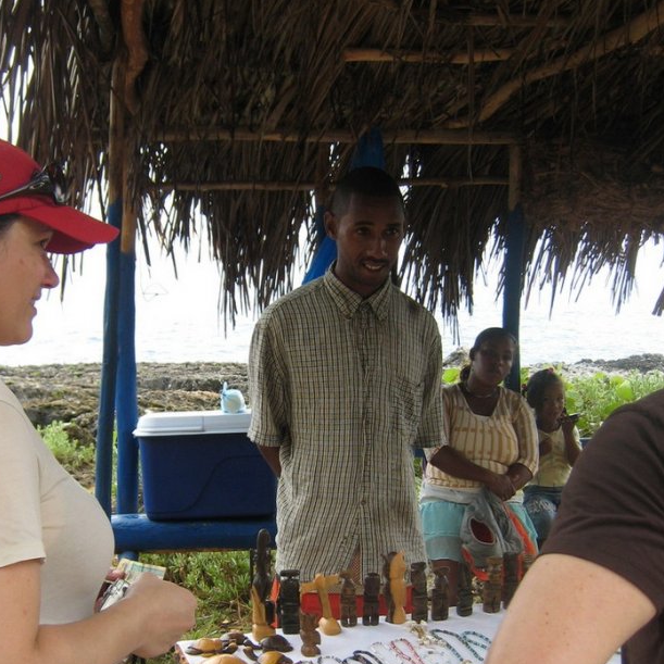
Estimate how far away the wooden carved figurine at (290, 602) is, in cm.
246.7
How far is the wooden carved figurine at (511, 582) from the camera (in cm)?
277.9
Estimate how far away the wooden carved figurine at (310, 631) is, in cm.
234.6
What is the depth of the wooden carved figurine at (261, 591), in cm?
254.3
